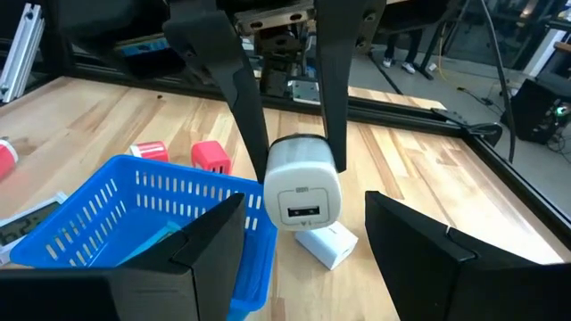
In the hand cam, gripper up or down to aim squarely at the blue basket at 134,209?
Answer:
Down
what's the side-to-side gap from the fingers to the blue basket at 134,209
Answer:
Left 15.3 centimetres
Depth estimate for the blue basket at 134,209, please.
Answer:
Roughly 27.4 centimetres
